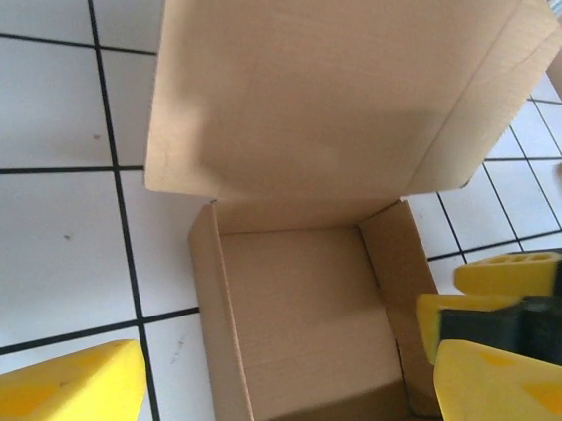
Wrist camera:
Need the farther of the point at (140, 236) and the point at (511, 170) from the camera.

The point at (511, 170) lies farther out.

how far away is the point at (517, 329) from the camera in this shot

It's about 17.0 cm away.

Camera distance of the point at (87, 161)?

Looks like 25.1 cm.

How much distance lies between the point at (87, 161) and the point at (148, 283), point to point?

Looks like 8.8 cm.

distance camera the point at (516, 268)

Roughly 23.1 cm.

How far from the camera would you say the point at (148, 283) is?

Around 23.8 cm.

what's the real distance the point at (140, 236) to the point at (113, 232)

Roughly 1.6 cm.

